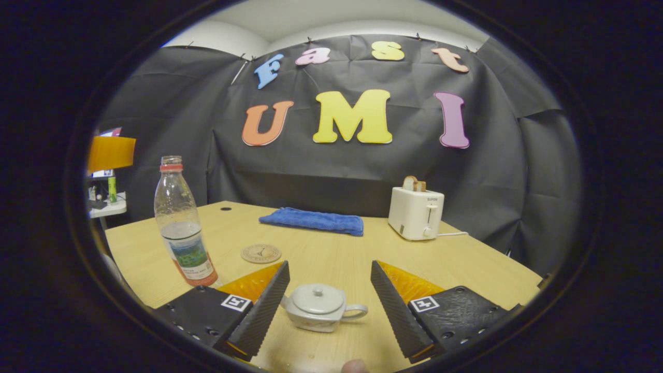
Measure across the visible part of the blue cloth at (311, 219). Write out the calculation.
True size: about 34.2 cm
Edge pixels: (270, 214), (363, 226)
Size in pixels = sqrt((363 - 270)^2 + (226 - 214)^2) = 94 px
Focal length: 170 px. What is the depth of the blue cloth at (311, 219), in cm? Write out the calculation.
Distance = focal length * true size / size in pixels = 170 * 34.2 / 94 = 61.9 cm
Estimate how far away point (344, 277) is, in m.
0.285
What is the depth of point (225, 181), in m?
1.051
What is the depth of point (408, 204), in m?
0.497
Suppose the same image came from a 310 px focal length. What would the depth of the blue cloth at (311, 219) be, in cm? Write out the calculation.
Distance = focal length * true size / size in pixels = 310 * 34.2 / 94 = 112.8 cm
